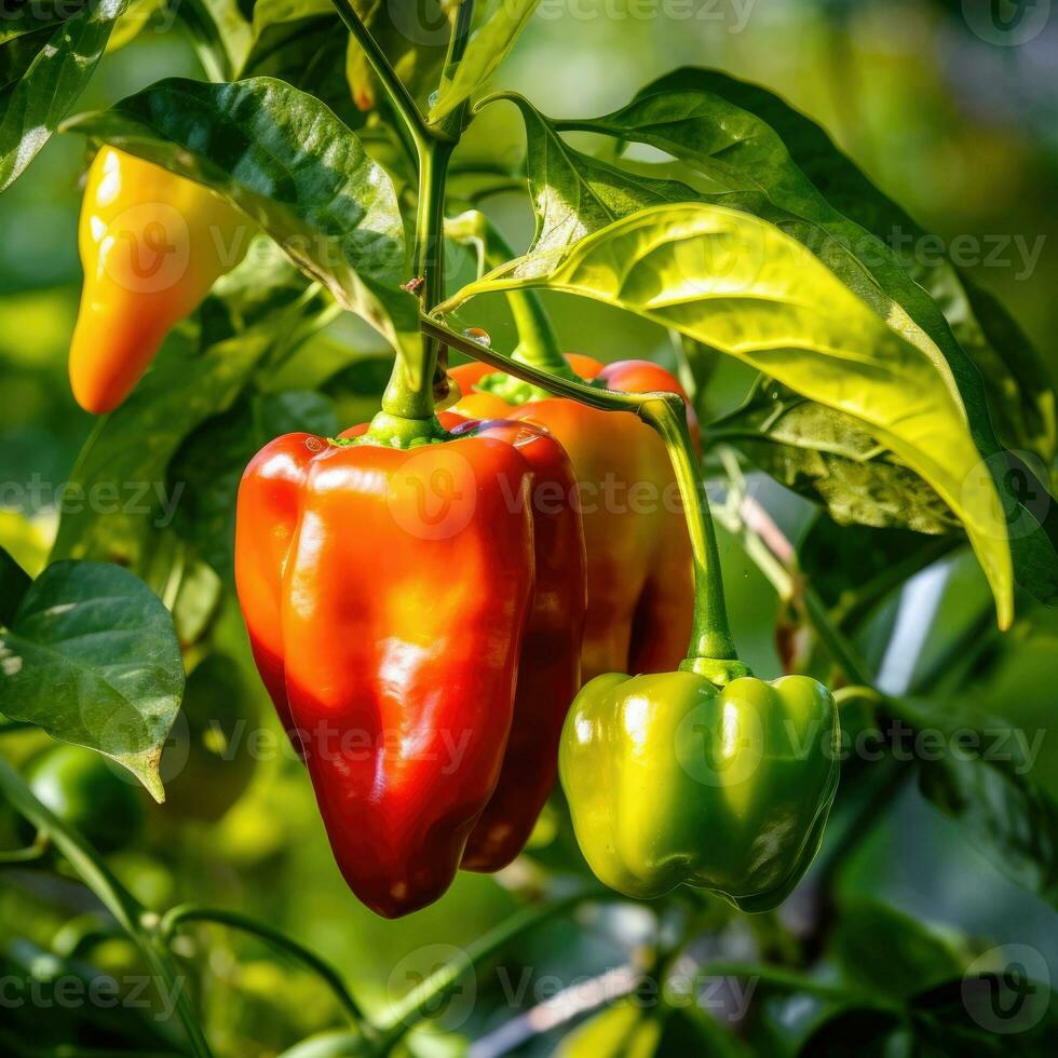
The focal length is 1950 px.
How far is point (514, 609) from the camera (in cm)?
49.9
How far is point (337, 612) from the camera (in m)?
0.50
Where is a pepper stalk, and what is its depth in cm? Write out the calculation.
Pixel: (688, 478)
Edges: (432, 316), (746, 673)
Apparent size = sqrt((746 - 432)^2 + (673 - 316)^2) = 475 px
Actual size: about 11.9 cm
Distance = focal length * actual size / apparent size = 1950 * 11.9 / 475 = 48.9 cm
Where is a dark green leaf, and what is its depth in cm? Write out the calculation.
Pixel: (280, 181)
Edges: (150, 87), (416, 301)
Apparent size = sqrt((416 - 150)^2 + (301 - 87)^2) = 341 px
Actual size: about 8.0 cm
Distance = focal length * actual size / apparent size = 1950 * 8.0 / 341 = 45.7 cm
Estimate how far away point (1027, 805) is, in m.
0.67
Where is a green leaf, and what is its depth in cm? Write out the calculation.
Pixel: (784, 338)
Edges: (602, 230), (1004, 519)
Apparent size = sqrt((1004 - 602)^2 + (519 - 230)^2) = 495 px
Actual size: about 10.9 cm
Distance = focal length * actual size / apparent size = 1950 * 10.9 / 495 = 42.9 cm
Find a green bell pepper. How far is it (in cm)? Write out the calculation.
Pixel: (700, 781)
Edges: (561, 776), (836, 787)
Apparent size = sqrt((836 - 561)^2 + (787 - 776)^2) = 275 px
Actual size: about 6.7 cm
Distance = focal length * actual size / apparent size = 1950 * 6.7 / 275 = 47.5 cm
